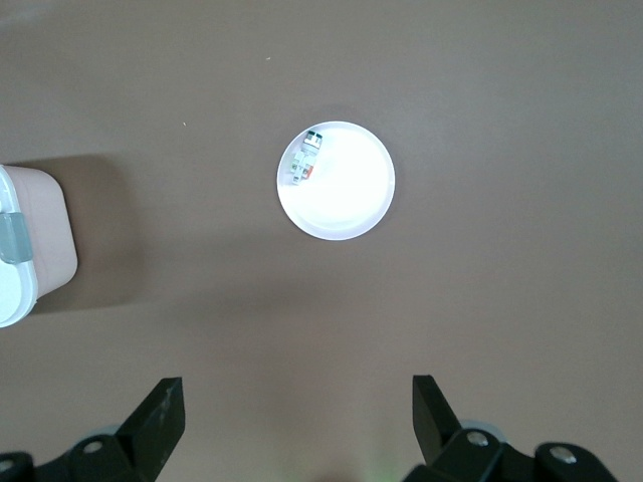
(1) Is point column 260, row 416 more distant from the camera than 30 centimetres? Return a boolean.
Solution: True
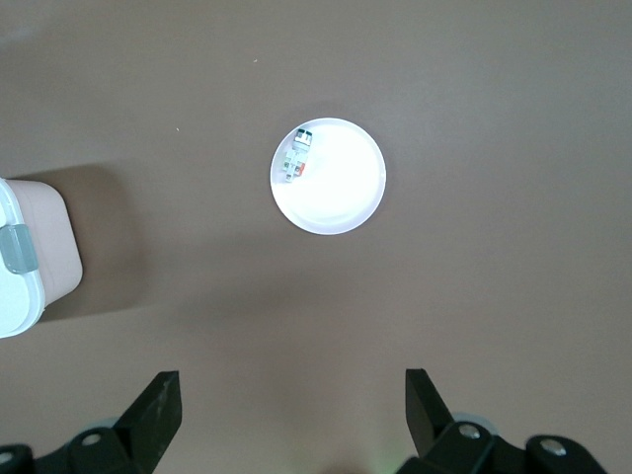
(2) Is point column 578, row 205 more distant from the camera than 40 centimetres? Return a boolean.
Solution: True
